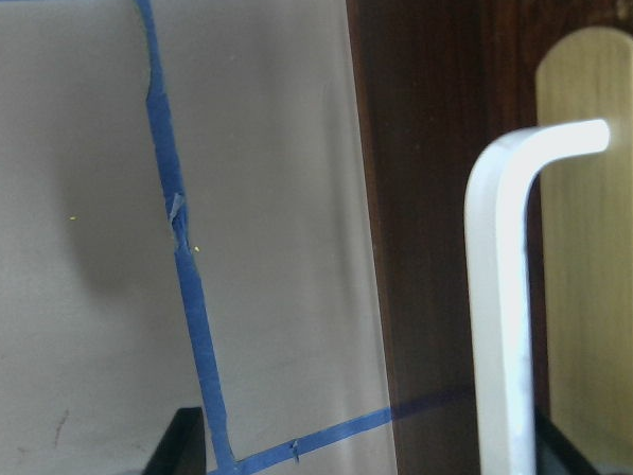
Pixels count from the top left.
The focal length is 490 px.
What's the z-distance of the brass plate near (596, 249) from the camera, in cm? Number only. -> 12.2
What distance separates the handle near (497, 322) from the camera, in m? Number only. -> 0.119
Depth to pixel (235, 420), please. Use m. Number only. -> 0.260
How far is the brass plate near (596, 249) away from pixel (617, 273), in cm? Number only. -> 0.7
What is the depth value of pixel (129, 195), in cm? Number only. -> 22.8
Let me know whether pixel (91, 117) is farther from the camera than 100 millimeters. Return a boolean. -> true
